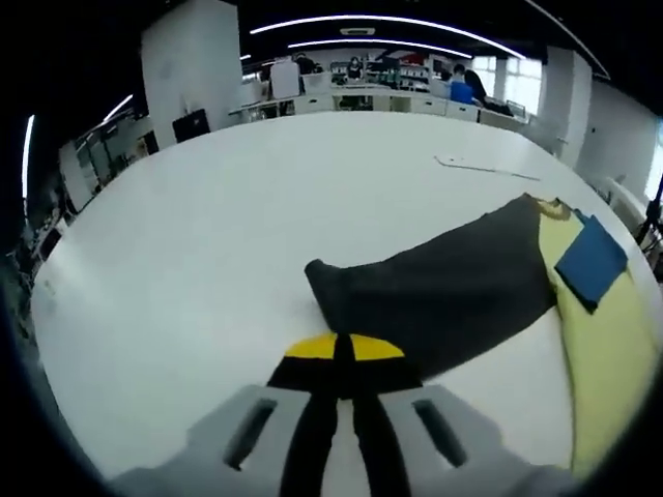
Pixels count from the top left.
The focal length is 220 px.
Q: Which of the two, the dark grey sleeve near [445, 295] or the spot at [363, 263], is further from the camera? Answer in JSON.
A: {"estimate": "spot at [363, 263]"}
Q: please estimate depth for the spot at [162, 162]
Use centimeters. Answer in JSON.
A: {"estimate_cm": 65.3}
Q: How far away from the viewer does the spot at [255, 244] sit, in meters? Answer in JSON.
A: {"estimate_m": 0.233}
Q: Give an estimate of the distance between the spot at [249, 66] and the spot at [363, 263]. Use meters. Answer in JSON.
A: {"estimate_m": 6.370}
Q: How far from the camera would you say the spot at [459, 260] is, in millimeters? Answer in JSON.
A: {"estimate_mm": 192}
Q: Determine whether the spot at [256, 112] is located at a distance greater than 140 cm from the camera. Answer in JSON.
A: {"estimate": true}
